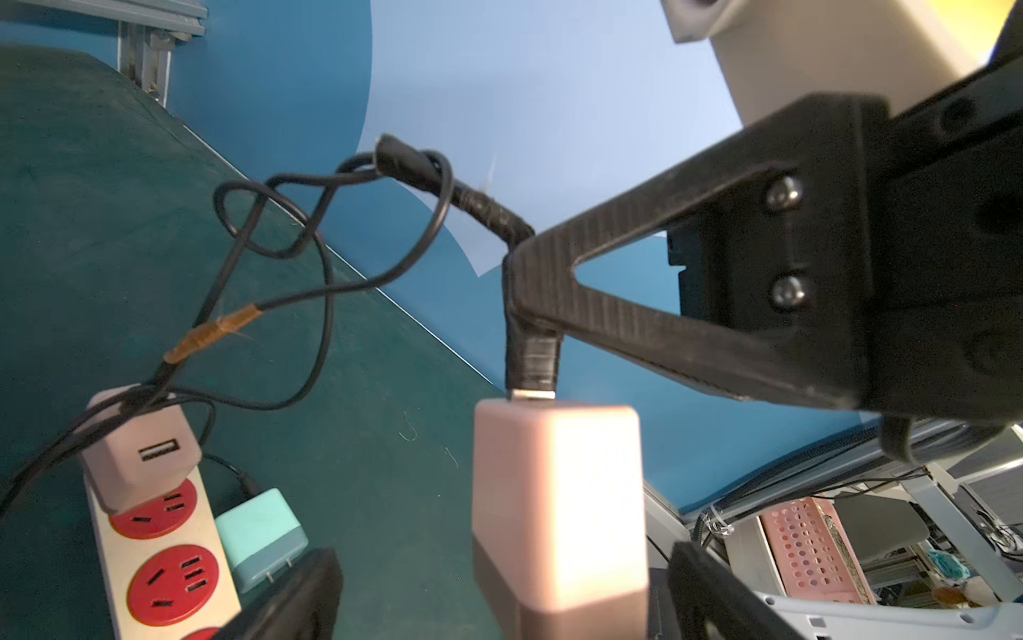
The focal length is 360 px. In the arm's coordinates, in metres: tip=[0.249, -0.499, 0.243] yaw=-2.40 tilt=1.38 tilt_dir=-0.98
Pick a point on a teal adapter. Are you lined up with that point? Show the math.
Teal adapter: pixel (260, 537)
Going straight down, the gripper lands at: (506, 543)
Error right in the picture ~ -0.041 m
Error up in the picture ~ 0.056 m
Picture right, in the arm's axes = (cos(yaw), sin(yaw)) = (cos(-2.40), sin(-2.40)) = (-0.737, -0.675)
Picture up, in the arm's axes = (-sin(yaw), cos(yaw)) = (0.675, -0.737)
Move = error right * picture right + error up * picture up = -0.041 * (-0.737, -0.675) + 0.056 * (0.675, -0.737) = (0.068, -0.014) m
Target = tip + move = (0.249, -0.499) + (0.068, -0.014) = (0.317, -0.513) m
Length of the move = sqrt(0.068**2 + (-0.014)**2) = 0.069 m
Lined up (within 0.02 m)? 0.069 >= 0.02, so no
